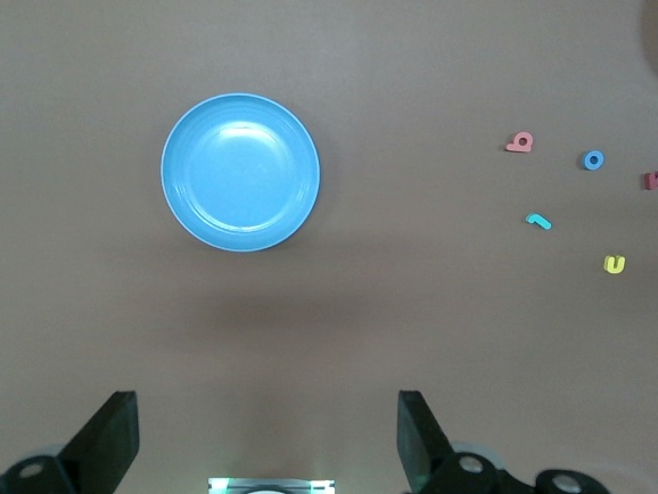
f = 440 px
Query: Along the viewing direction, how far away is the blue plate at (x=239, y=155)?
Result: 56.3 centimetres.
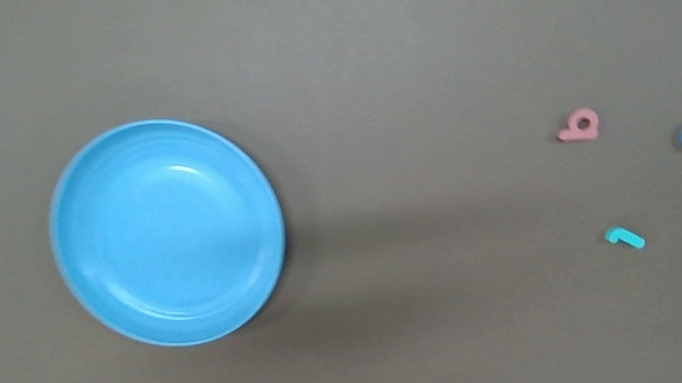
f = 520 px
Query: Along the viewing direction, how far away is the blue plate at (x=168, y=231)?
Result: 45.9 centimetres.
